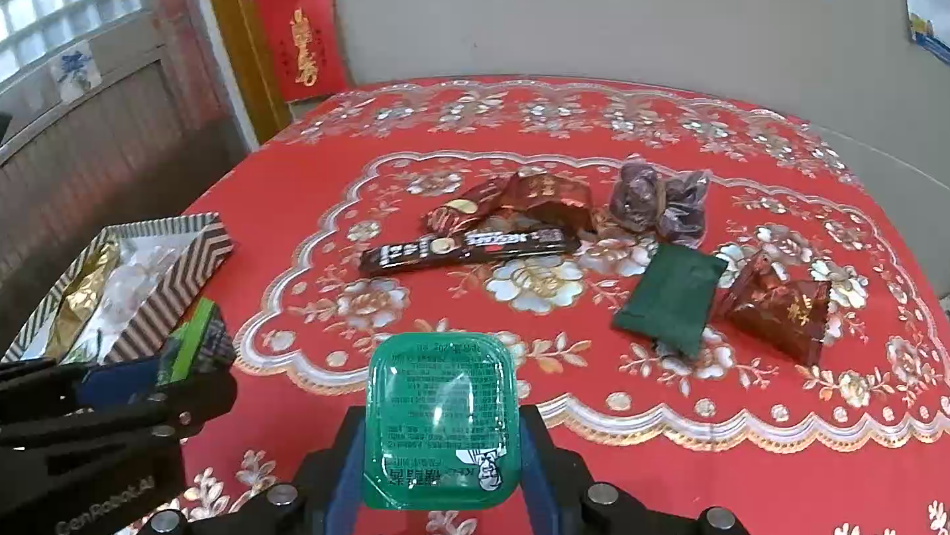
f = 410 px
Going straight from the green-lidded sauce cup at (442, 423) to the dark green sachet at (670, 297) covers 173mm.
The true width of the green-lidded sauce cup is 43mm.
The actual distance between the dark coffee stick at (468, 249) and the box at (197, 268) is close to 213mm.
The box appears at a camera distance of 284mm.
Along the camera's viewing axis, the dark green sachet is 211mm out.
